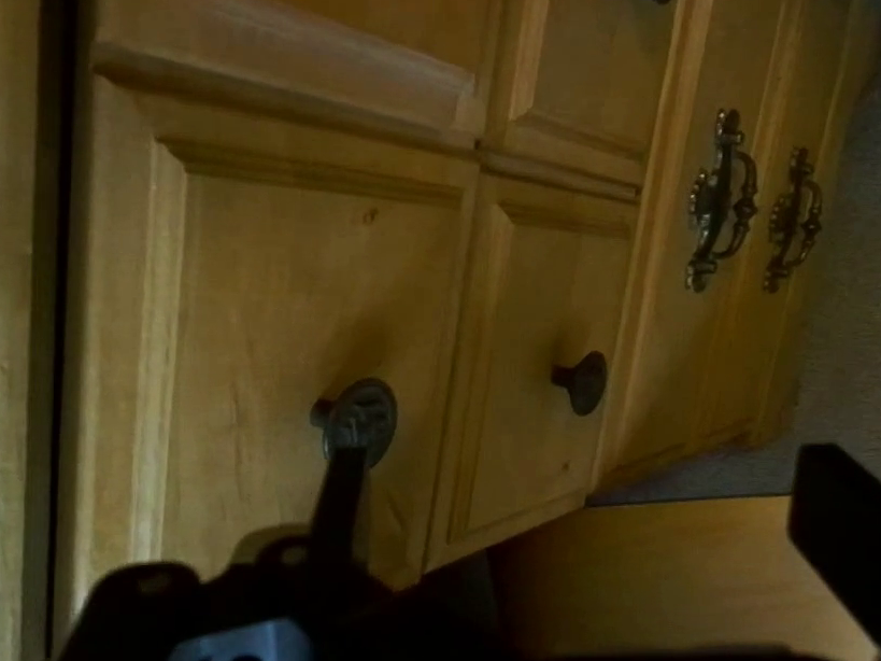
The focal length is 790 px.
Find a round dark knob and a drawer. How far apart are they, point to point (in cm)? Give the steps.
Round dark knob: at (583, 379), depth ≈ 37.0 cm
Drawer: at (554, 237), depth ≈ 35.5 cm
Difference across the image ≈ 6.6 cm
Depth difference = 37.0 - 35.5 = 1.5 cm
Total distance = √(difference across the image² + depth difference²) = √(6.6² + 1.5²) = 6.8 cm
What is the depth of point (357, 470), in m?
0.144
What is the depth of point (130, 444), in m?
0.207
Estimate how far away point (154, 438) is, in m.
0.210
